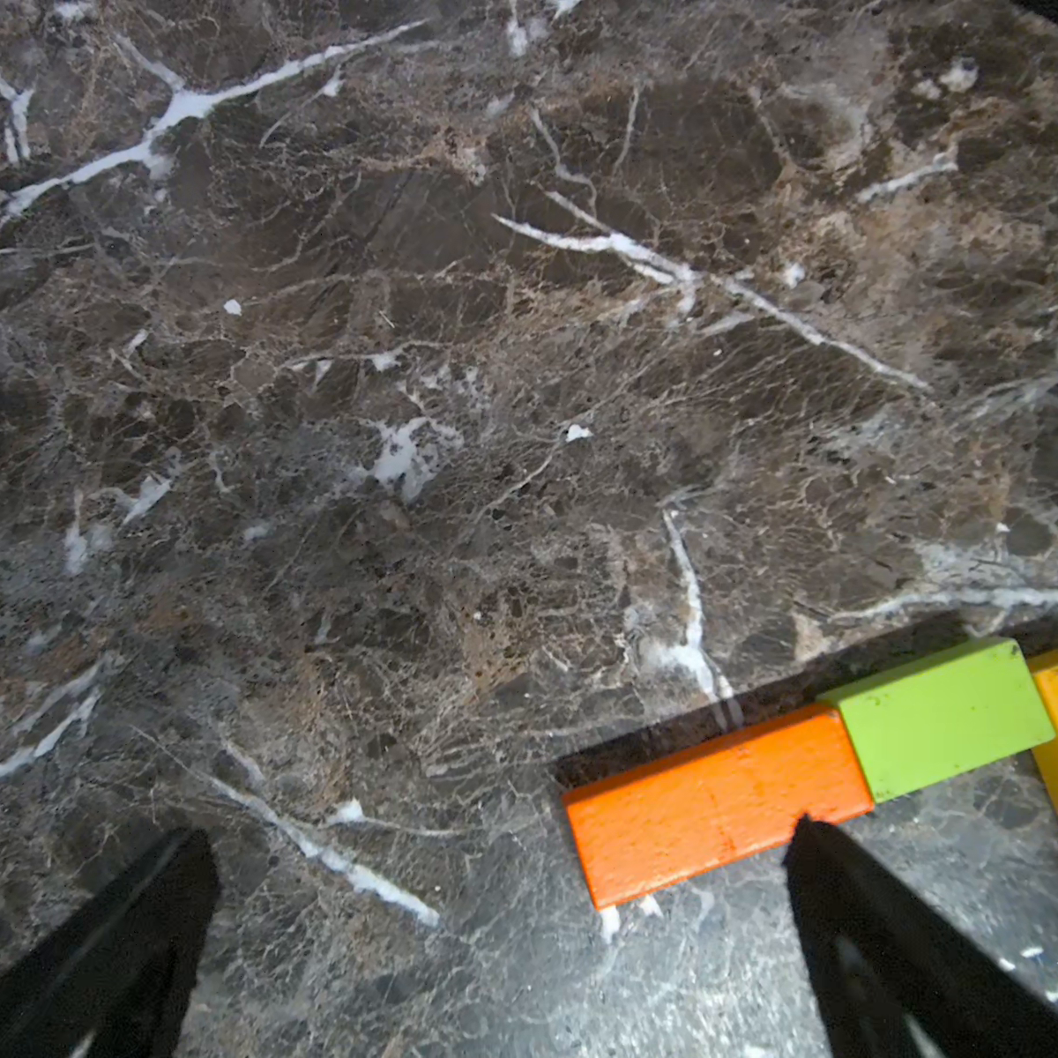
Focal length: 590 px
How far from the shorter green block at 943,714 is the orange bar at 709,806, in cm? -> 7.7 cm
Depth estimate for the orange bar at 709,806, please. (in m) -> 0.178 m
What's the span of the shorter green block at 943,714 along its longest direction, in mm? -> 59 mm
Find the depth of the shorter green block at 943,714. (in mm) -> 181 mm
